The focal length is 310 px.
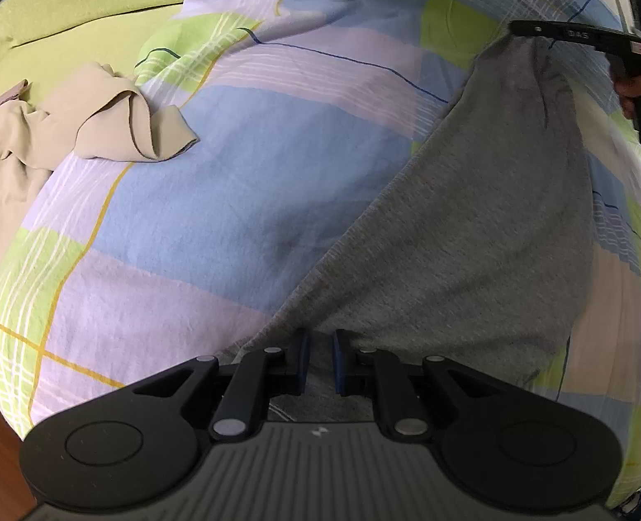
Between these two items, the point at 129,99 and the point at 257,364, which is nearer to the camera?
the point at 257,364

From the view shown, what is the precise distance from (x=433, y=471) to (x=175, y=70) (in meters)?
0.293

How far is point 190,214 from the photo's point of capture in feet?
0.565

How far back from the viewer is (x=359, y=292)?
0.534 ft

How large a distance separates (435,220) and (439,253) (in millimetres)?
21

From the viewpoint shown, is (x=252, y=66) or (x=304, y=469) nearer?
(x=304, y=469)

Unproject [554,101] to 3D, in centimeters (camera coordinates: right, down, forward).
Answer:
(29.2, -20.0, 26.0)

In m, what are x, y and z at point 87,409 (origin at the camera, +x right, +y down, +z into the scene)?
(-0.058, 0.037, 0.052)

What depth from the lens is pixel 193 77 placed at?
0.212 m

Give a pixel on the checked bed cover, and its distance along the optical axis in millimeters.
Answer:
[198,193], 176 millimeters

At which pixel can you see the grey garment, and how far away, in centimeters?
(466, 227), 18.1 centimeters

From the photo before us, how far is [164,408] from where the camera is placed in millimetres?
61

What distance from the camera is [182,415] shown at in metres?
0.061

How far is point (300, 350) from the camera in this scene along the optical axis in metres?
0.109

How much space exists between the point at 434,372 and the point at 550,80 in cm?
43.8

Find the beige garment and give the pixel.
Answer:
(115, 119)

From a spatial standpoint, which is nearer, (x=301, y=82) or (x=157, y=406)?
(x=157, y=406)

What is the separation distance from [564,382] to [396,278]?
166mm

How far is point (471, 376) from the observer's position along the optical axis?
78 mm

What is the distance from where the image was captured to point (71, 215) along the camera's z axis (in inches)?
6.20
